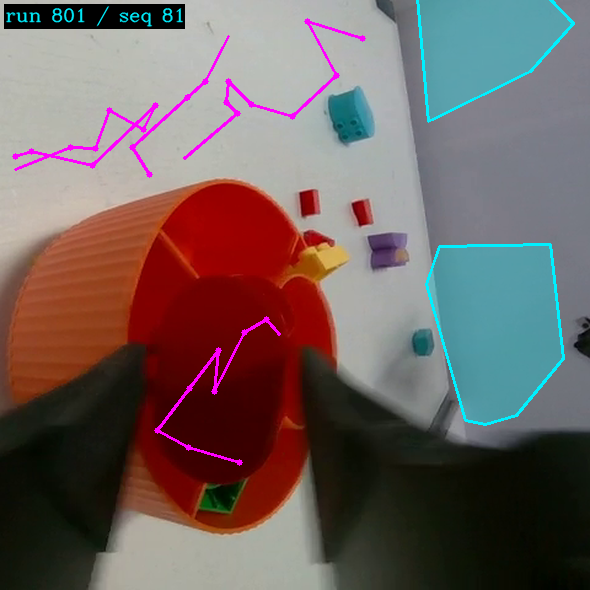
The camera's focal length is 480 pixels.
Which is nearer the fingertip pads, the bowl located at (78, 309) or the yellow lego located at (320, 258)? bowl
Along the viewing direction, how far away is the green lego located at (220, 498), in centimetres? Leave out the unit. 20.6
